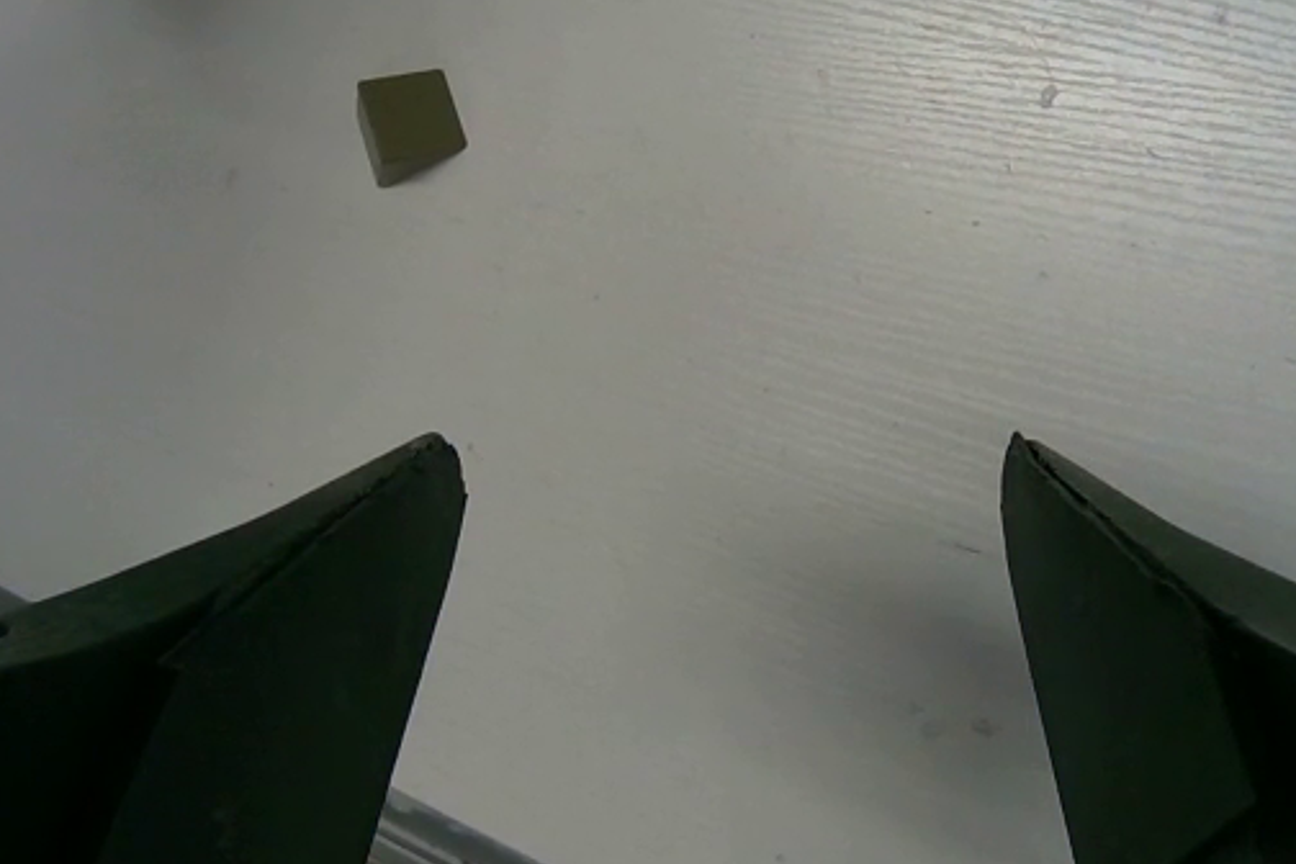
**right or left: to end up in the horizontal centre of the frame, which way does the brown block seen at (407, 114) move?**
Right.

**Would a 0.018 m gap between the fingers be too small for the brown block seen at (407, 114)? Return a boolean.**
True

